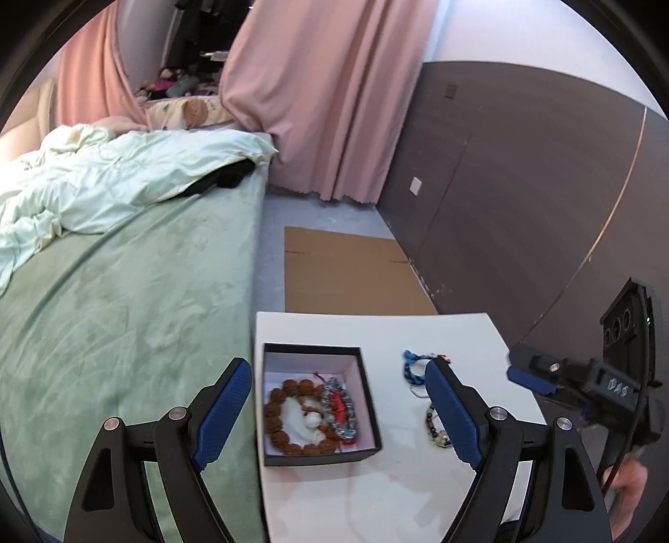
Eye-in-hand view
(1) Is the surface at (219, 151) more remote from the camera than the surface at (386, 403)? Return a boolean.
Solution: True
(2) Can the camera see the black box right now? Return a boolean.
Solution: True
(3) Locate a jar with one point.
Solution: There isn't a jar in this view.
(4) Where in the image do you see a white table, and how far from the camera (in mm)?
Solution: (376, 493), 203 millimetres
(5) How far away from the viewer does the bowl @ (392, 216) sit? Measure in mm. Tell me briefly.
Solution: No bowl in view, so I can't say.
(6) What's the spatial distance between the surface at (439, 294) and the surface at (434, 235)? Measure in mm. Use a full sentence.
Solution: In the real scene, the surface at (439, 294) and the surface at (434, 235) are separated by 294 millimetres, point to point.
